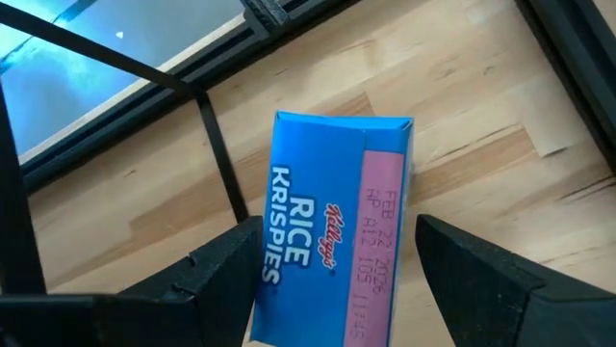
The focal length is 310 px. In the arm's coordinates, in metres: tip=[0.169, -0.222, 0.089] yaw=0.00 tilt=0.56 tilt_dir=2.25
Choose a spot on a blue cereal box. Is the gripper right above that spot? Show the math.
Blue cereal box: pixel (332, 226)
Where the gripper would land: (343, 226)
Offset right in the image ≈ 0.004 m
Offset up in the image ≈ 0.003 m
Image right, in the arm's axes = (cos(yaw), sin(yaw)) = (cos(0.00), sin(0.00)) = (1.000, 0.000)
Image up, in the arm's axes = (-sin(yaw), cos(yaw)) = (0.000, 1.000)
Move = offset right × image right + offset up × image up = 0.004 × (1.000, 0.000) + 0.003 × (0.000, 1.000) = (0.004, 0.003) m
New position = tip + move = (0.169, -0.222) + (0.004, 0.003) = (0.173, -0.219) m
Length of the move = √(0.004² + 0.003²) = 0.005 m
Lined up (within 0.02 m)? 0.005 < 0.02, so yes
